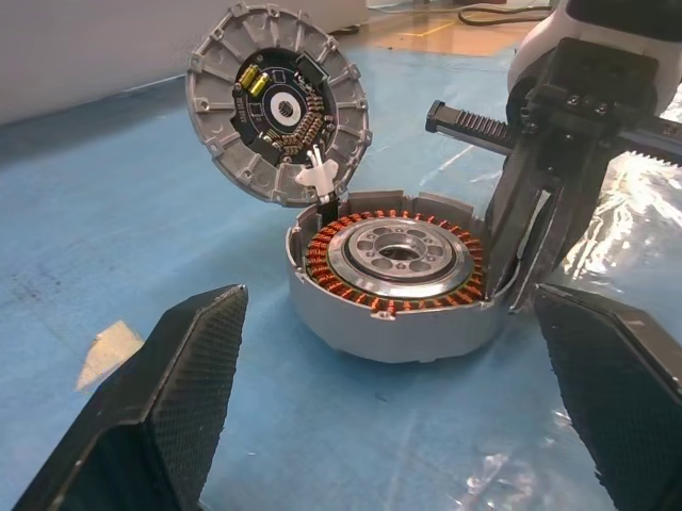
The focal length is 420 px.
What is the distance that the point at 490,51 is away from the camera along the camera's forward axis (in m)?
0.602

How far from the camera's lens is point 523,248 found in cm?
15.9

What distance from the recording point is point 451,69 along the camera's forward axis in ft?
1.758

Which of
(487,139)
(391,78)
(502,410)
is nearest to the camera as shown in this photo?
(502,410)

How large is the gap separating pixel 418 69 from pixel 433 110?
1.288 feet

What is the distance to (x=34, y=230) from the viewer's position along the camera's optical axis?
276 millimetres

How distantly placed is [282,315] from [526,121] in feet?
0.427

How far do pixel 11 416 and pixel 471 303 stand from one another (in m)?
0.179

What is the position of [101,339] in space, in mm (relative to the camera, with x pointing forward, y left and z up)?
(188, 109, -37)

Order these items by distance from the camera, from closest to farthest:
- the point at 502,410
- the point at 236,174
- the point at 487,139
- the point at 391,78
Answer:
the point at 502,410, the point at 236,174, the point at 487,139, the point at 391,78

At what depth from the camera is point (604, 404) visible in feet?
0.243

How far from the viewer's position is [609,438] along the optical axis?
0.242 feet

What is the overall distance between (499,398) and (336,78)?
151 millimetres

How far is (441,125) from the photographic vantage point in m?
0.197

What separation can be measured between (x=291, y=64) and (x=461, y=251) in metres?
0.109

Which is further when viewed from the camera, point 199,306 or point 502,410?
point 502,410

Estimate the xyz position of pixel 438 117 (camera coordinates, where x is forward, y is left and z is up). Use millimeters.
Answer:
(196, -45, 66)

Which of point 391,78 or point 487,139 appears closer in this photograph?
point 487,139

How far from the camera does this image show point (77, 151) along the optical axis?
0.392 meters

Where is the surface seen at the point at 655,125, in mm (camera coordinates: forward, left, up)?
(144, -109, 47)

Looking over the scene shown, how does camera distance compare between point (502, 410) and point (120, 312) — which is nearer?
point (502, 410)

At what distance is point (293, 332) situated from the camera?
0.596 feet

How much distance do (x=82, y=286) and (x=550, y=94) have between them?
236mm
